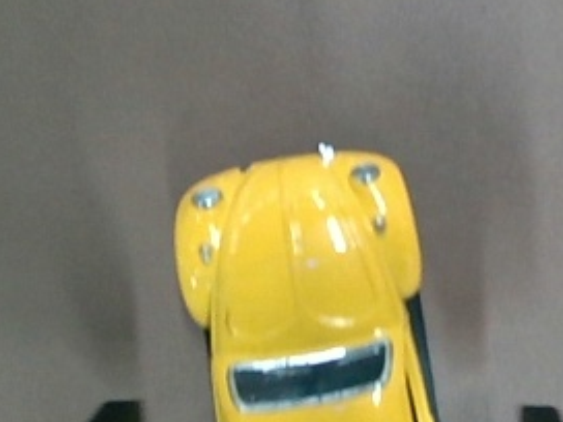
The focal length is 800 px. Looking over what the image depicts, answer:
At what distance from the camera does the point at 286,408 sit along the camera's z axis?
5.89 inches

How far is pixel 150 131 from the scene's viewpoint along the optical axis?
17.7cm

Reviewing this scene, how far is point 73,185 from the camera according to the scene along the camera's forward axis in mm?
179

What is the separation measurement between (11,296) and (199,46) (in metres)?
0.068

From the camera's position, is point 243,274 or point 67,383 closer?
point 243,274

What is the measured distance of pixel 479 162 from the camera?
0.174 m

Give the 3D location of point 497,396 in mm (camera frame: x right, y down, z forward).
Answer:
(49, 42, 182)

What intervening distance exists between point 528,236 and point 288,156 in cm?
5.7

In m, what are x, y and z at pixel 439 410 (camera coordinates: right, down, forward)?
(0.036, 0.045, 0.183)

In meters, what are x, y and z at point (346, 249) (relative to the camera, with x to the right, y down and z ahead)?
(0.013, 0.007, 0.152)

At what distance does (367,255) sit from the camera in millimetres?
152

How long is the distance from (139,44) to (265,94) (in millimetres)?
29

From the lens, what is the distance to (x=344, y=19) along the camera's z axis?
0.560 feet

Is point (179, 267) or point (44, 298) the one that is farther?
point (44, 298)

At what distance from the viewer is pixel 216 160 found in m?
0.177

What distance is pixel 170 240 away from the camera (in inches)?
7.10

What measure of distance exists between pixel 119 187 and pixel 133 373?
0.135 feet

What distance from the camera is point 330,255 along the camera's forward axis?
0.152 metres

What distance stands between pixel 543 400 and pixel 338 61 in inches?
3.55
